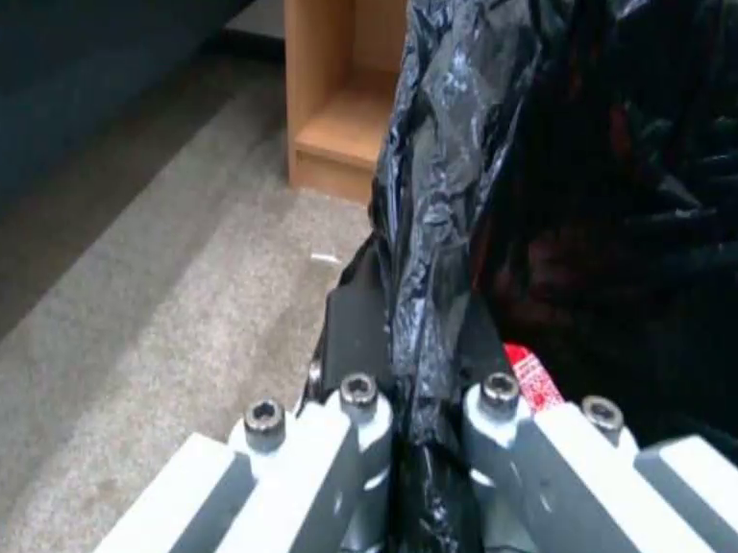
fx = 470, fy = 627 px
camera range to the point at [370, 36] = 95.3 cm
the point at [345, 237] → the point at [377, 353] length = 61.0 cm
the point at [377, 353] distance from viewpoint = 10.7 cm
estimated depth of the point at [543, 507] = 8.2 cm
